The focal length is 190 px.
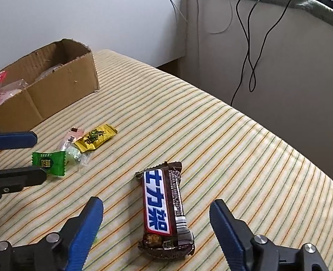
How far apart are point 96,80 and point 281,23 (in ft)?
1.419

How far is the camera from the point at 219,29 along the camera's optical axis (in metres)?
0.477

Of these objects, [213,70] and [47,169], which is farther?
[213,70]

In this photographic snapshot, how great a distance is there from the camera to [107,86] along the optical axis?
0.893 feet

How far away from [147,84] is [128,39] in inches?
10.38

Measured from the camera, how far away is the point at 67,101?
0.774 feet

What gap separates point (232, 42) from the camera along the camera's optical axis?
0.473 metres

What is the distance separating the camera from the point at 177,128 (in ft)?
0.677

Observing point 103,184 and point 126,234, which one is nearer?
point 126,234

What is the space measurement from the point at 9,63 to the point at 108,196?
13.58 inches

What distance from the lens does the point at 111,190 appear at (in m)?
0.157

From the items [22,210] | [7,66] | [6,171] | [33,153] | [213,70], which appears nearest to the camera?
[6,171]

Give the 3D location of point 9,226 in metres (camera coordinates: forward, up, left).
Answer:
(0.119, -0.086, 0.156)

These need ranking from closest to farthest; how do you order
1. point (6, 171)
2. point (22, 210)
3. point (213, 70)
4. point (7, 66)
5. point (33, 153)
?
point (6, 171) → point (22, 210) → point (33, 153) → point (7, 66) → point (213, 70)

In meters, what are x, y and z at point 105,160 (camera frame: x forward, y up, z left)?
(0.179, -0.024, 0.061)

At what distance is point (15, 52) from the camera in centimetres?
25.2

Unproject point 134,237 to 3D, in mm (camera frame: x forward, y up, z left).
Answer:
(129, -80, 24)

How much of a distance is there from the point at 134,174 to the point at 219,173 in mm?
80

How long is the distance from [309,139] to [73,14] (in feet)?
2.171

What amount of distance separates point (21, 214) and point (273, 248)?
8.04 inches

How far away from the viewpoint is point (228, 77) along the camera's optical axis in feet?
1.814

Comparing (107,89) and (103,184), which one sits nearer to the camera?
(103,184)

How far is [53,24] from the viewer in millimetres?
283
